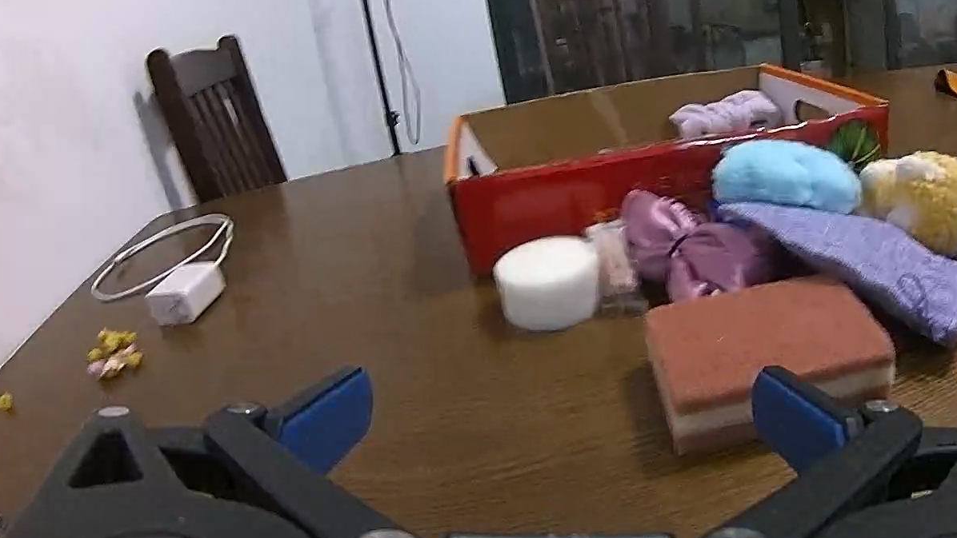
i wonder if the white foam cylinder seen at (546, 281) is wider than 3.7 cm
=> yes
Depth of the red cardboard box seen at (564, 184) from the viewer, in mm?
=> 378 mm
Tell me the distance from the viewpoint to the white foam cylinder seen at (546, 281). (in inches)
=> 12.6 in
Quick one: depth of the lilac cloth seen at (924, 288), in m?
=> 0.246 m
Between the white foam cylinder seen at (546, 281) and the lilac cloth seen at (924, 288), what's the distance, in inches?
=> 7.7 in
